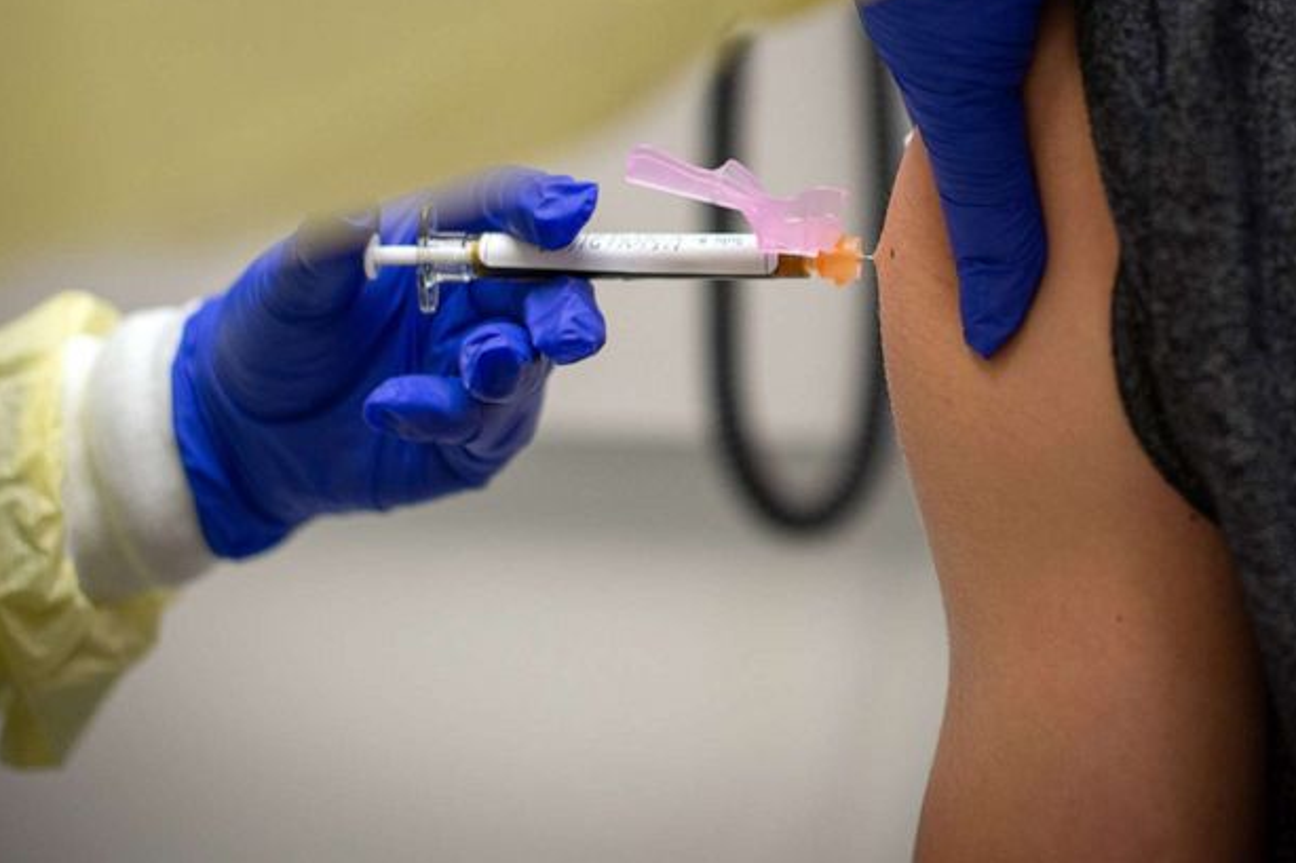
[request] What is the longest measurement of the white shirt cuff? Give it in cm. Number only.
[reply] 7.8
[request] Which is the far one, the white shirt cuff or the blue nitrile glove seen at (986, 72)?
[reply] white shirt cuff
